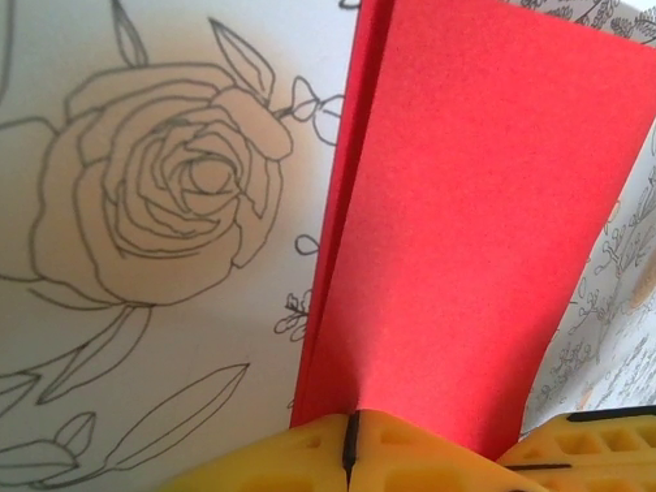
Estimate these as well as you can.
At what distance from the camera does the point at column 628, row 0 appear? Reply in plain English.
Relative to the camera, the point at column 628, row 0 sits at a depth of 97 mm.
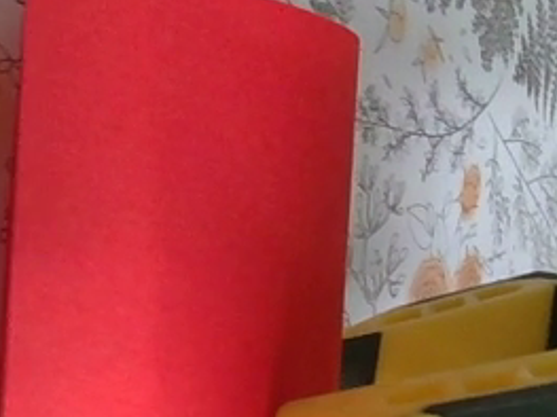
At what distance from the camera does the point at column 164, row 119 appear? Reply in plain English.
Relative to the camera, the point at column 164, row 119 sits at a depth of 137 mm.
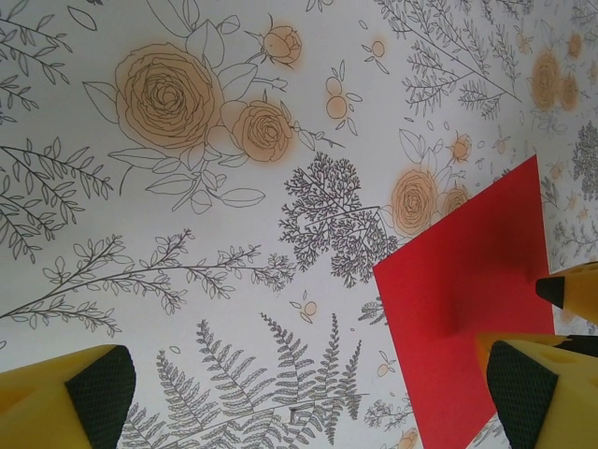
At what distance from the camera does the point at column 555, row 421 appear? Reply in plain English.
Relative to the camera, the point at column 555, row 421 sits at a depth of 70 mm.
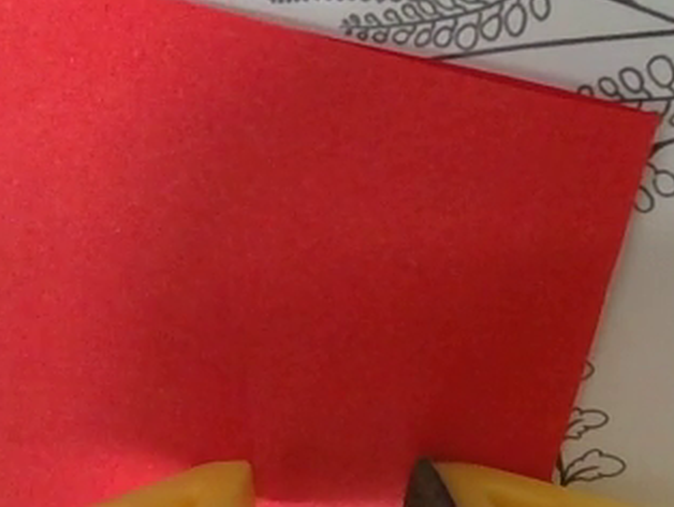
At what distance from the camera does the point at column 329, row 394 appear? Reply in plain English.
Relative to the camera, the point at column 329, row 394 sits at a depth of 91 mm.
